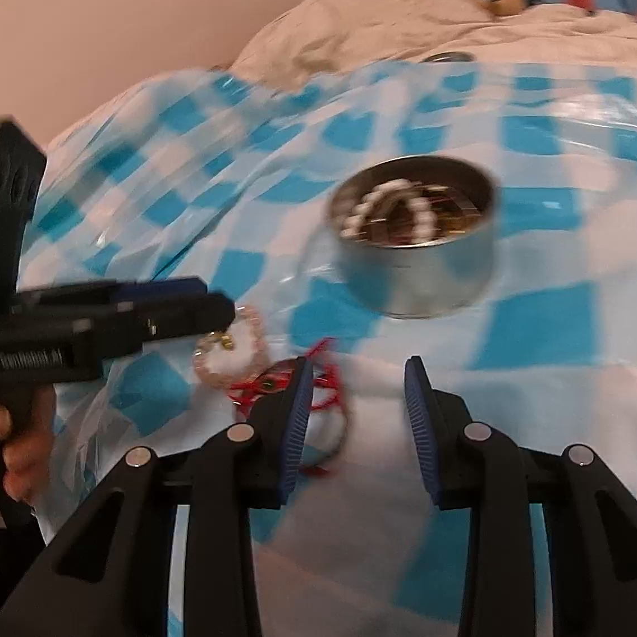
Along the camera's depth axis, the round metal tin at (412, 250) relative to the bed cover at (357, 24) is closer.
the depth move for the bed cover at (357, 24) to reach the blue-checked cloth at (609, 300), relative to the camera, is closer
The side of the image the bed cover at (357, 24) must move toward to reach the blue-checked cloth at (609, 300) is the right.
Moving the blue-checked cloth at (609, 300) over to the round metal tin at (412, 250) requires a horizontal shift in the frame to the left.
The bed cover at (357, 24) is the target; the vertical direction the round metal tin at (412, 250) needs to travel in the image is up.
